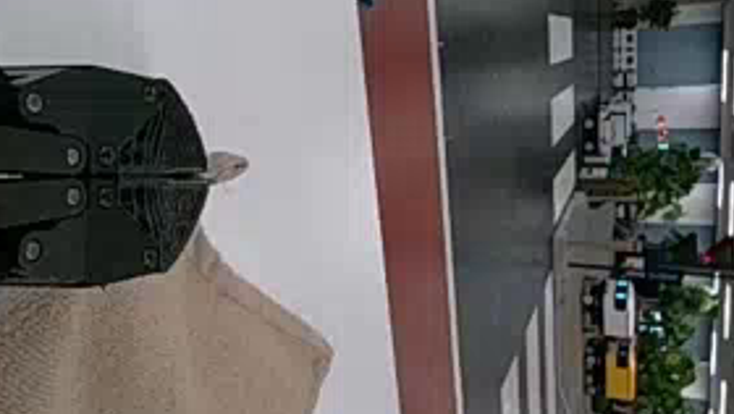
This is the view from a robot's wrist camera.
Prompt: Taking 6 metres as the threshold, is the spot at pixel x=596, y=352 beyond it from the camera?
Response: yep

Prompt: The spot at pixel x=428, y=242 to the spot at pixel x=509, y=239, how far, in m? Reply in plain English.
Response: The distance separating the spot at pixel x=428, y=242 and the spot at pixel x=509, y=239 is roughly 1.81 metres.

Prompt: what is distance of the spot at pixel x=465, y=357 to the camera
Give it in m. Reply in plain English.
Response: The camera is separated from the spot at pixel x=465, y=357 by 3.64 metres.

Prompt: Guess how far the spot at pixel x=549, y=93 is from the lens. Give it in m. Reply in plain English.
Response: The estimated depth of the spot at pixel x=549, y=93 from the camera is 6.11 metres.

